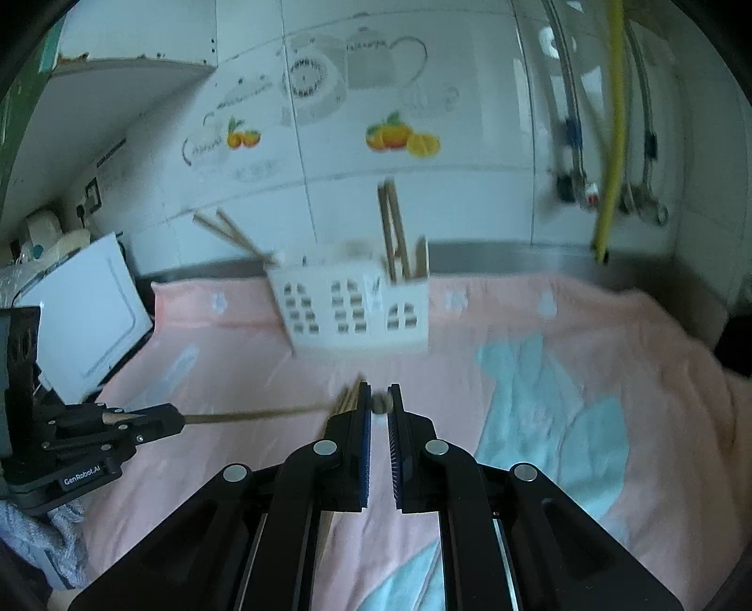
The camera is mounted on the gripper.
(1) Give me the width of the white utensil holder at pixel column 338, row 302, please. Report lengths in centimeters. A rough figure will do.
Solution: About 19cm.
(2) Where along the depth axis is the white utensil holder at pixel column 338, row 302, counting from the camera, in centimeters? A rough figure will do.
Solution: About 34cm.
